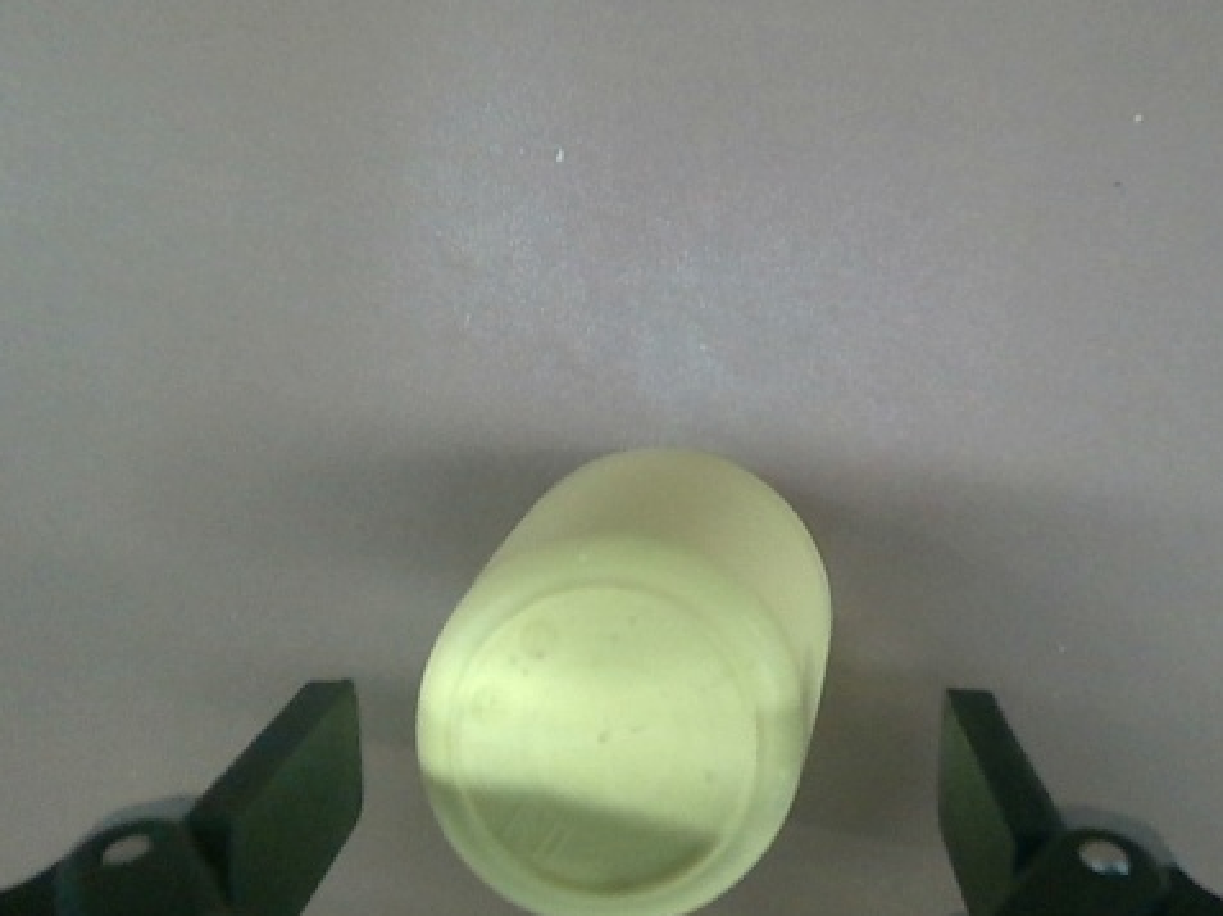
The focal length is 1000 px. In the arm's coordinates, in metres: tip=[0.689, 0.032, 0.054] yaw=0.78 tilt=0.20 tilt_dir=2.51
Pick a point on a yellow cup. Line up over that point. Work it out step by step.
Yellow cup: at (624, 676)
Spot straight below the gripper: (658, 714)
Error right in the image ~ -0.003 m
Error up in the image ~ 0.013 m
Image right, in the arm's axes = (cos(yaw), sin(yaw)) = (cos(0.78), sin(0.78)) = (0.711, 0.703)
Image up, in the arm's axes = (-sin(yaw), cos(yaw)) = (-0.703, 0.711)
Move = error right * image right + error up * image up = -0.003 * (0.711, 0.703) + 0.013 * (-0.703, 0.711) = (-0.011, 0.007) m
Goal = tip + move = (0.689, 0.032) + (-0.011, 0.007) = (0.678, 0.039) m
Length of the move = sqrt((-0.011)**2 + 0.007**2) = 0.013 m
Already lined up (within 0.02 m)? 0.013 < 0.02, so yes
